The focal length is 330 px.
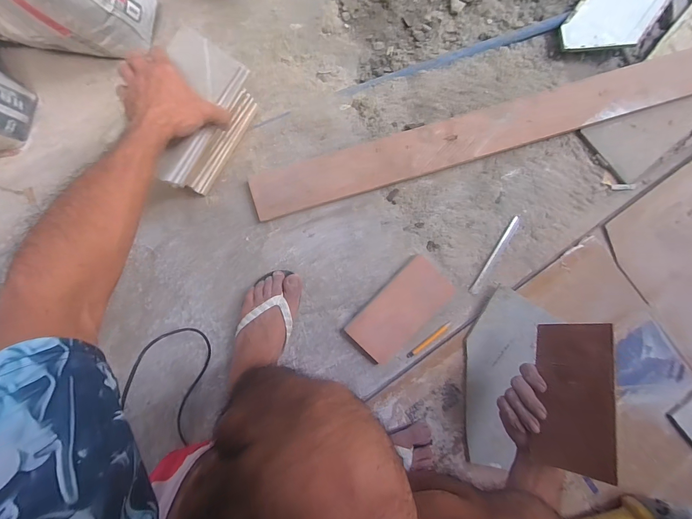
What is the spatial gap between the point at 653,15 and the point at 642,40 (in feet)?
0.15

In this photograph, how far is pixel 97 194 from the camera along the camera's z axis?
12.34 inches

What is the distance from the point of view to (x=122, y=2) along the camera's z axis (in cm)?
55.9

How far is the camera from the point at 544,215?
656 millimetres

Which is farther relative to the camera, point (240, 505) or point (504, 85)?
point (504, 85)

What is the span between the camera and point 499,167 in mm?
652

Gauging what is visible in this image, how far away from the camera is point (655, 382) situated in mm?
633

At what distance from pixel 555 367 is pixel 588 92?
1.712 feet

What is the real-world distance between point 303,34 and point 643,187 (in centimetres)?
73.8

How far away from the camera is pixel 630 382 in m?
0.64

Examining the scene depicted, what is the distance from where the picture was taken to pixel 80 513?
0.534 ft

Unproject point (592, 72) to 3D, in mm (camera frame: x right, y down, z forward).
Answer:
(504, -381, 671)

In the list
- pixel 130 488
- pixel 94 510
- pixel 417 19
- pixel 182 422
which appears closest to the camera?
pixel 94 510

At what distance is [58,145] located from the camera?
0.67 m

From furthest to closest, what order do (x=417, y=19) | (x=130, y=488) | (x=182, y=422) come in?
(x=417, y=19), (x=182, y=422), (x=130, y=488)

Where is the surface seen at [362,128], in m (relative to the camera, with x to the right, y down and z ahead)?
(0.034, -0.261, 0.656)

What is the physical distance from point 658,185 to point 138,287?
1026 millimetres

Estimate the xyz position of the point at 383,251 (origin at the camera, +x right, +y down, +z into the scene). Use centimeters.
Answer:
(7.3, -1.5, 63.4)

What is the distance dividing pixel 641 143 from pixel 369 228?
22.30 inches

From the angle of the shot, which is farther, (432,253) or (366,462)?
(432,253)

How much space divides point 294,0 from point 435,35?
296mm

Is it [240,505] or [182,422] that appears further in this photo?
[182,422]

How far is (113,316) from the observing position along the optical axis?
627 mm
